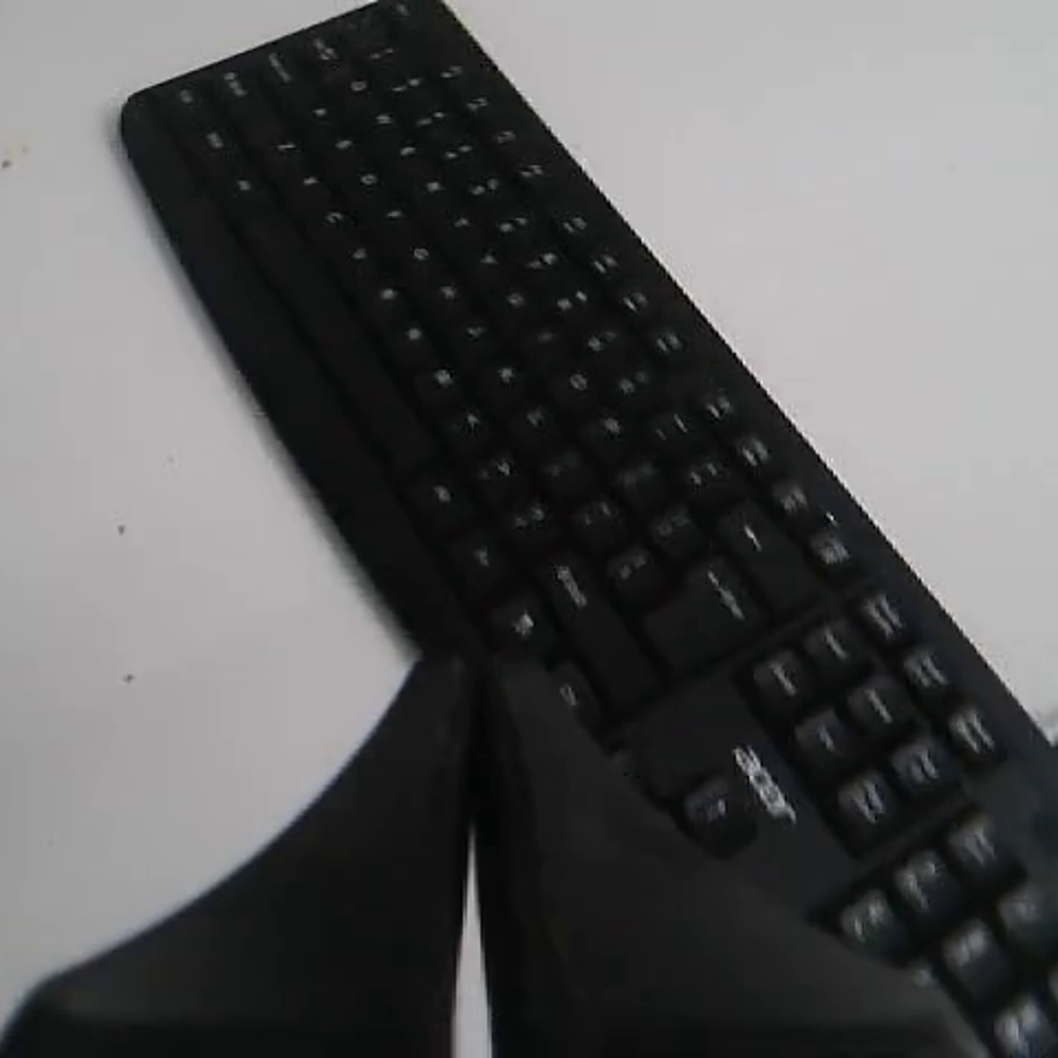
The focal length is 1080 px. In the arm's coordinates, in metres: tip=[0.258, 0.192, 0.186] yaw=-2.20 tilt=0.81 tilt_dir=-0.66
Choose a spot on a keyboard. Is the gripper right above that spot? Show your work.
Keyboard: at (486, 395)
Spot straight below the gripper: (424, 923)
Offset right in the picture ≈ 0.015 m
Offset up in the picture ≈ 0.159 m
Picture right, in the arm's axes = (cos(yaw), sin(yaw)) = (cos(-2.20), sin(-2.20)) = (-0.589, -0.808)
Picture up, in the arm's axes = (-sin(yaw), cos(yaw)) = (0.808, -0.589)
Move = offset right · picture right + offset up · picture up = 0.015 · (-0.589, -0.808) + 0.159 · (0.808, -0.589) = (0.120, -0.106) m
New position = tip + move = (0.258, 0.192) + (0.120, -0.106) = (0.378, 0.086) m
Distance to move = √(0.120² + (-0.106)²) = 0.160 m
Lined up (within 0.02 m)? 0.160 ≥ 0.02, so no
